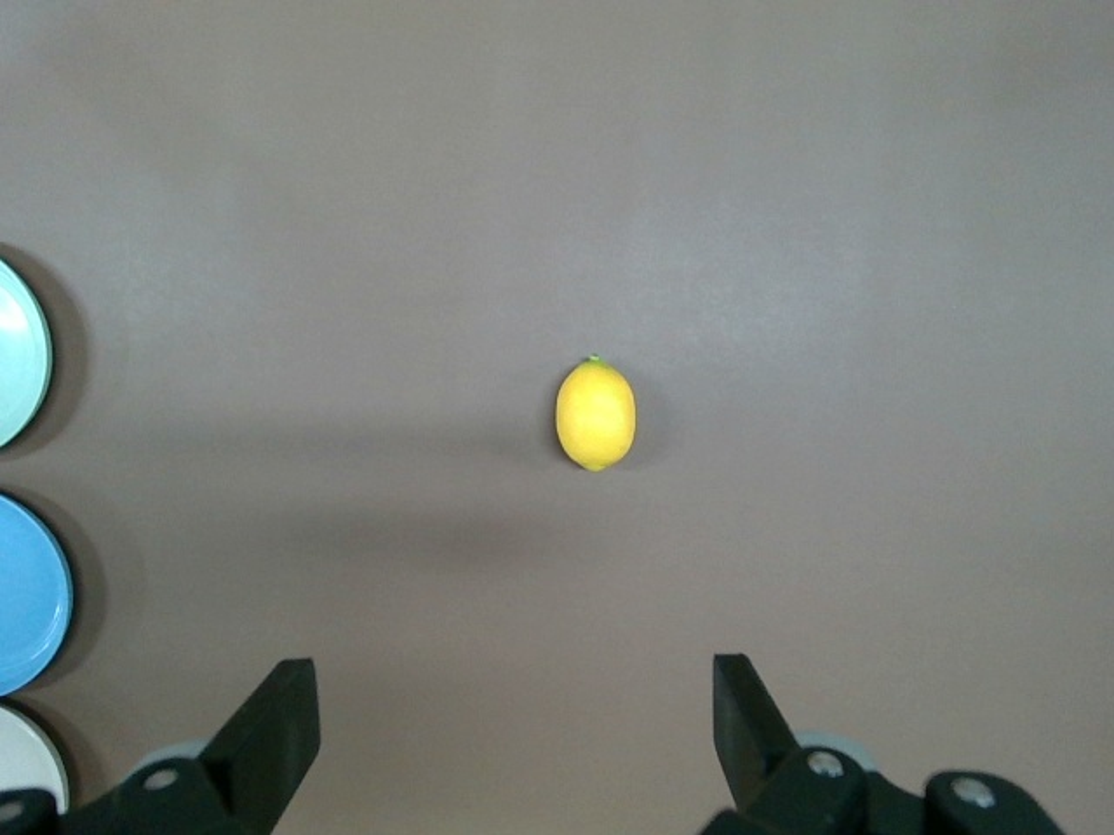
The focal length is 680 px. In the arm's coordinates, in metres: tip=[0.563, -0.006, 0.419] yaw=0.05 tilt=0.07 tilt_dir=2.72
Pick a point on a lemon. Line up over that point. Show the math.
Lemon: pixel (594, 399)
Going straight down, the gripper lands at: (571, 455)
Offset right in the image ~ 0.018 m
Offset up in the image ~ 0.045 m
Image right, in the arm's axes = (cos(yaw), sin(yaw)) = (cos(0.05), sin(0.05)) = (0.999, 0.050)
Image up, in the arm's axes = (-sin(yaw), cos(yaw)) = (-0.050, 0.999)
Move = offset right * image right + offset up * image up = 0.018 * (0.999, 0.050) + 0.045 * (-0.050, 0.999) = (0.016, 0.046) m
New position = tip + move = (0.563, -0.006) + (0.016, 0.046) = (0.579, 0.040) m
Length of the move = sqrt(0.016**2 + 0.046**2) = 0.049 m
Lined up before the move (within 0.02 m)? 0.049 >= 0.02, so no
